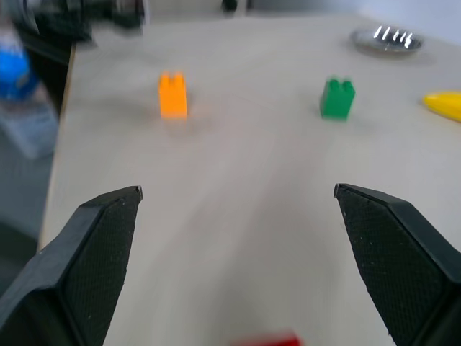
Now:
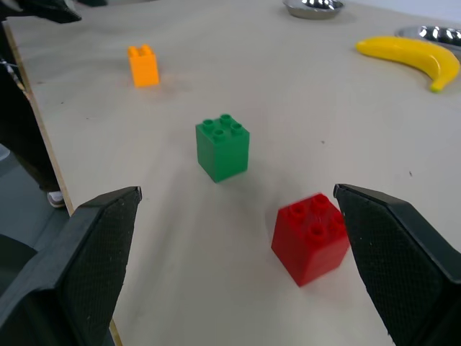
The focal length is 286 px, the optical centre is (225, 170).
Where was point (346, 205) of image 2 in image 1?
on the gripper
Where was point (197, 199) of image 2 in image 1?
[173, 275]
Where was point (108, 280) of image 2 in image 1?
on the gripper
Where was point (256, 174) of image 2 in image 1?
[250, 256]
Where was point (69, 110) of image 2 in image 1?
[90, 134]
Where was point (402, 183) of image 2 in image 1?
hidden
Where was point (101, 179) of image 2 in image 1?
hidden
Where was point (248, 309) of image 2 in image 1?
out of view
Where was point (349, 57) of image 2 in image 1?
[412, 112]
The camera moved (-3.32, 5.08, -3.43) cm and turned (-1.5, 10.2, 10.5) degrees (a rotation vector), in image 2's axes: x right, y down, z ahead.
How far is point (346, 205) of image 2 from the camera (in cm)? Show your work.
Match in image 1: it moves with the camera, so can't triangulate
Depth by eye ≈ 9.6 cm
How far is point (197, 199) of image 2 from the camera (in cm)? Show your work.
Match in image 1: (173, 275)
Lens distortion: small
Corrected for the turn = (173, 275) rotated by (1.5, -10.2, -10.5) degrees = (140, 284)
Shift in y = 284 - 199 = 85 px
Pixels from centre = 284 - 170 = 114 px
Depth = (focal length · move down - pixels from centre · move ahead) / shift = (286 · 5.08 - 114 · (-3.43)) / 85 = (1452.88 - (-391.02)) / 85 = 1843.9 / 85 = 21.7 cm
